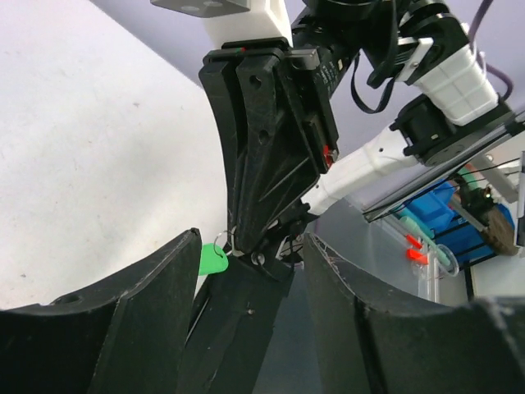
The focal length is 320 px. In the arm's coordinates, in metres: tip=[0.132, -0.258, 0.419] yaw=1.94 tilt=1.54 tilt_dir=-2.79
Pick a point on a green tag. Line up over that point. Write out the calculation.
Green tag: at (214, 258)
Spot straight below the gripper: (100, 366)
Gap right in the image ≈ 0.012 m
Gap up in the image ≈ 0.022 m
Image right, in the arm's axes = (cos(yaw), sin(yaw)) = (cos(1.94), sin(1.94)) = (-0.361, 0.933)
Image up, in the arm's axes = (-sin(yaw), cos(yaw)) = (-0.933, -0.361)
Move = gap right × image right + gap up × image up = 0.012 × (-0.361, 0.933) + 0.022 × (-0.933, -0.361) = (-0.025, 0.003) m
Target = tip + move = (0.132, -0.258) + (-0.025, 0.003) = (0.107, -0.255) m
Distance to move = √((-0.025)² + 0.003²) = 0.025 m
Lined up before moving (within 0.02 m)? 0.025 ≥ 0.02, so no
